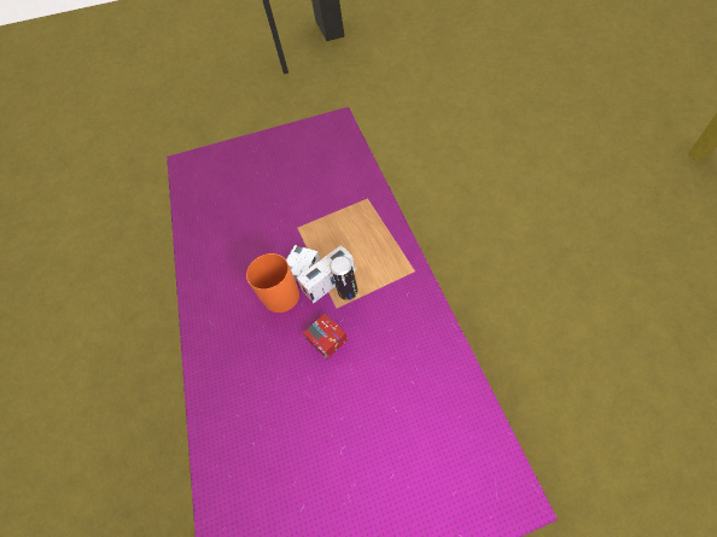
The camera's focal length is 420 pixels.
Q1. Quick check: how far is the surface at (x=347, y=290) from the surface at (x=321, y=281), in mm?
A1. 68

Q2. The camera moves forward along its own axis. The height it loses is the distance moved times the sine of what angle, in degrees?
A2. 57

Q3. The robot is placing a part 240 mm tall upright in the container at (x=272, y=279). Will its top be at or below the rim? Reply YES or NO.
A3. NO.

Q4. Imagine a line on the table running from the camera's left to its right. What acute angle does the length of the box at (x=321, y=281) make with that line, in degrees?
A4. 40

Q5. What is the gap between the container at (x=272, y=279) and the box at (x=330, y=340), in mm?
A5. 94

